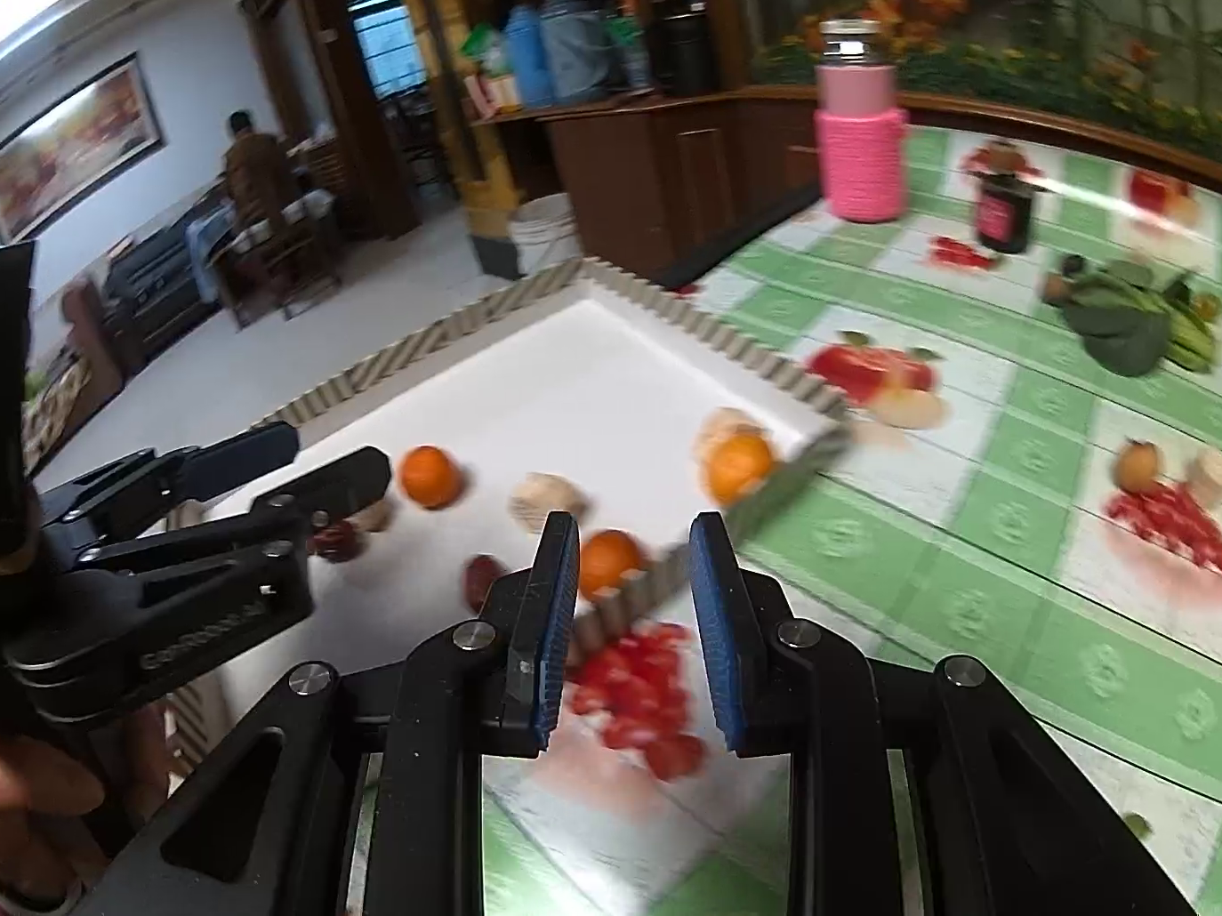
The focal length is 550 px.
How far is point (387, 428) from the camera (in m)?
0.32
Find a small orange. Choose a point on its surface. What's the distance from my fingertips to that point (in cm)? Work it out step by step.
Where the fingertips would meet: pixel (628, 544), depth ≈ 12.9 cm
Small orange: pixel (430, 476), depth ≈ 25.3 cm
Ahead = object depth - fingertip depth = 25.3 - 12.9 = 12.4 cm
Right of the fingertips ≈ -9.5 cm
Down from the fingertips ≈ 0.4 cm
Distance = sqrt(ahead^2 + right^2 + down^2) = sqrt(12.4^2 + (-9.5)^2 + 0.4^2) = 15.6 cm
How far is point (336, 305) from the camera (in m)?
2.68
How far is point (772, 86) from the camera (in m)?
1.22
